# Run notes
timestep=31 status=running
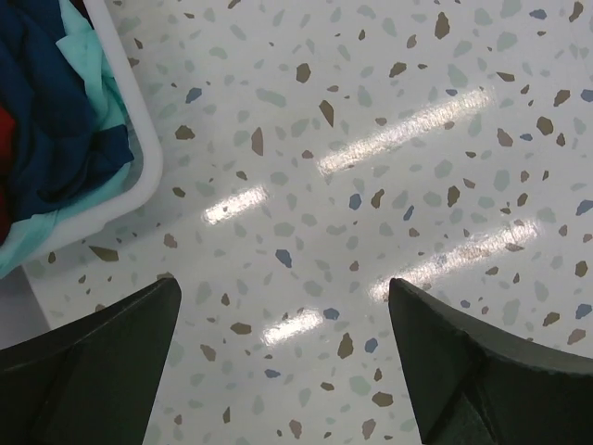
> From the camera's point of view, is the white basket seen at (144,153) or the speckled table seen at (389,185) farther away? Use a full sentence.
Looking at the speckled table seen at (389,185) and the white basket seen at (144,153), the one further back is the speckled table.
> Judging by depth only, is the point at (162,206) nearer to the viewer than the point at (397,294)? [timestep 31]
no
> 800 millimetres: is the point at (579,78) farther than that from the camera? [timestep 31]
no
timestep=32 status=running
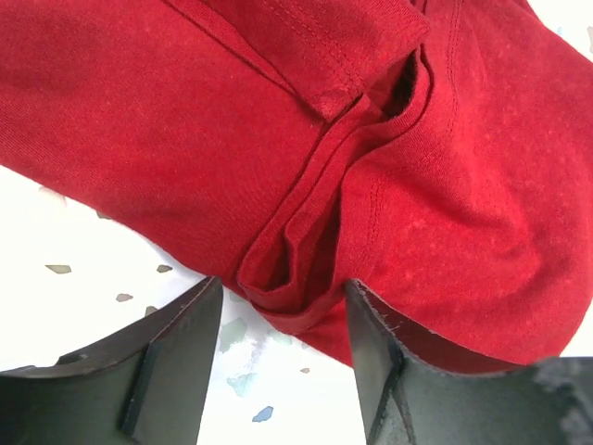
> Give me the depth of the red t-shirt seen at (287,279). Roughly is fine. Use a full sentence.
Relative to the camera, the red t-shirt seen at (287,279) sits at a depth of 157 millimetres.
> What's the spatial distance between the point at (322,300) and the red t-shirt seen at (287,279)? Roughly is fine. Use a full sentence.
The distance of the point at (322,300) from the red t-shirt seen at (287,279) is about 18 millimetres.
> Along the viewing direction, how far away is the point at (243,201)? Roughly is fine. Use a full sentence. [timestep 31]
Judging by eye, the point at (243,201) is 359 millimetres from the camera.
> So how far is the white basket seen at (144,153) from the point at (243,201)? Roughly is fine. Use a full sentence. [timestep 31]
Measured point to point, the white basket seen at (144,153) and the point at (243,201) are 122 millimetres apart.
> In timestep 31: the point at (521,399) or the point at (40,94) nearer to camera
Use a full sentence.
Of the point at (521,399) and the point at (40,94), the one in front from the camera's view is the point at (521,399).
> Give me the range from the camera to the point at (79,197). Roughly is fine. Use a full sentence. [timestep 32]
The point at (79,197) appears at a camera distance of 140 millimetres.
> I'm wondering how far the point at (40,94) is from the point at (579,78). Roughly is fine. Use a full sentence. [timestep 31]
The real-world distance between the point at (579,78) and the point at (40,94) is approximately 467 millimetres.
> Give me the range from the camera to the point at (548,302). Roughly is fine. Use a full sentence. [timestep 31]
The point at (548,302) appears at a camera distance of 355 millimetres.
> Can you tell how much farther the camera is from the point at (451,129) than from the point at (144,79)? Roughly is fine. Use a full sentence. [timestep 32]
Behind the point at (144,79), at a greater camera distance, sits the point at (451,129), by 24 millimetres.
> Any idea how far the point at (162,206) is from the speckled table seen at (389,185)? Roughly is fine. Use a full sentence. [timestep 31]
Measured point to point, the point at (162,206) and the speckled table seen at (389,185) are 227 millimetres apart.
